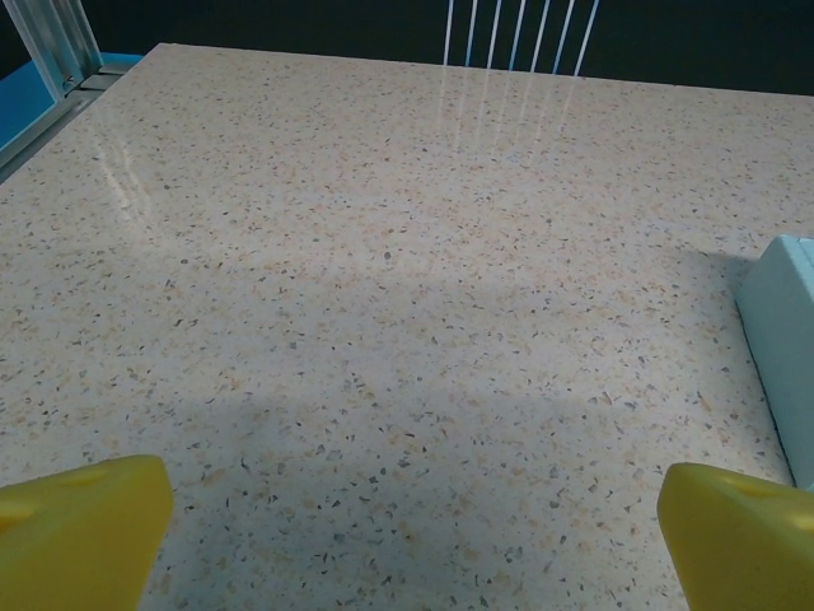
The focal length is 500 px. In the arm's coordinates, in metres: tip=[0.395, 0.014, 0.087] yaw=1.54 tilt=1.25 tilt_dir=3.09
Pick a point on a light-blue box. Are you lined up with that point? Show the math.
Light-blue box: at (776, 295)
Going straight down, the gripper lands at: (397, 597)
Offset right in the image ≈ 0.156 m
Offset up in the image ≈ 0.110 m
Image right, in the arm's axes = (cos(yaw), sin(yaw)) = (cos(1.54), sin(1.54)) = (0.031, 1.000)
Image up, in the arm's axes = (-sin(yaw), cos(yaw)) = (-1.000, 0.031)
Move = offset right × image right + offset up × image up = 0.156 × (0.031, 1.000) + 0.110 × (-1.000, 0.031) = (-0.105, 0.159) m
Goal = tip + move = (0.395, 0.014) + (-0.105, 0.159) = (0.290, 0.173) m
Distance to move = √((-0.105)² + 0.159²) = 0.191 m
Lined up (within 0.02 m)? 0.191 ≥ 0.02, so no
